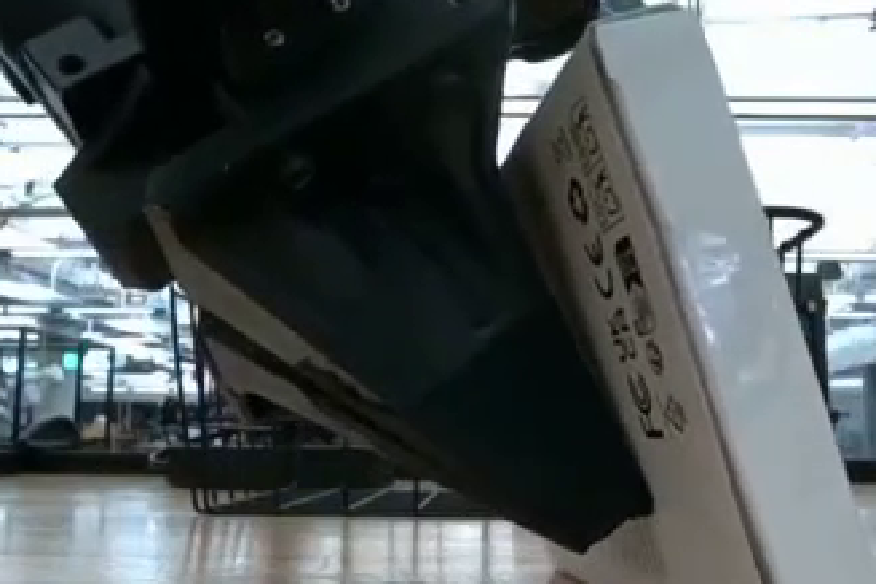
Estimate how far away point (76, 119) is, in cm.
12.7
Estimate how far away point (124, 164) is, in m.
0.141
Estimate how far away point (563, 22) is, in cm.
19.0
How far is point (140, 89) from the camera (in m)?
0.131
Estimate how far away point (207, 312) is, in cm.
19.3
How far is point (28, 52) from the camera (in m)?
0.121
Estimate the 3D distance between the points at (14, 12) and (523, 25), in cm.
9.5
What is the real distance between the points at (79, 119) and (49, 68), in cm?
0.9
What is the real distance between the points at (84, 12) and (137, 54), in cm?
0.9
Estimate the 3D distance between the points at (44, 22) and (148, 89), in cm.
1.6
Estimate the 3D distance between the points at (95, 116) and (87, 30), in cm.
1.2
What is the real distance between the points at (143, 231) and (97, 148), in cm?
2.6
